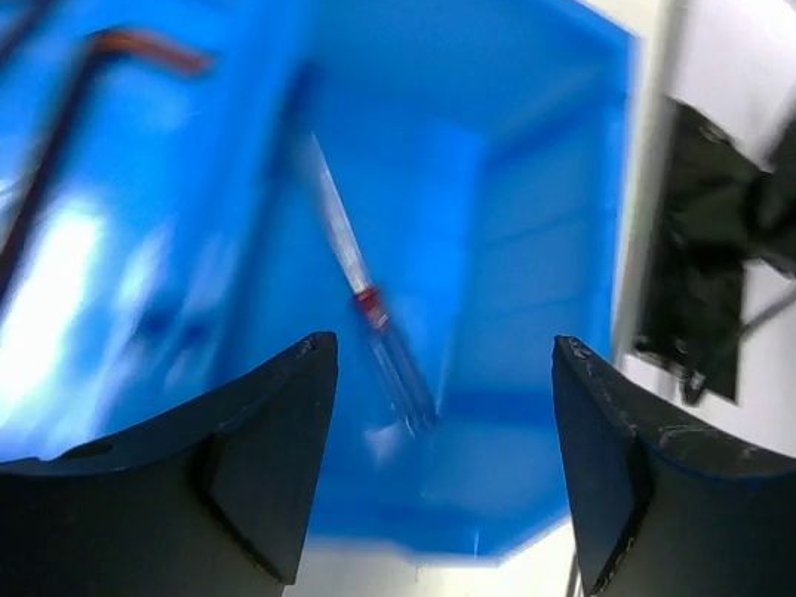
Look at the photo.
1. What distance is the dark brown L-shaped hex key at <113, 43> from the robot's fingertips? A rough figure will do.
22 centimeters
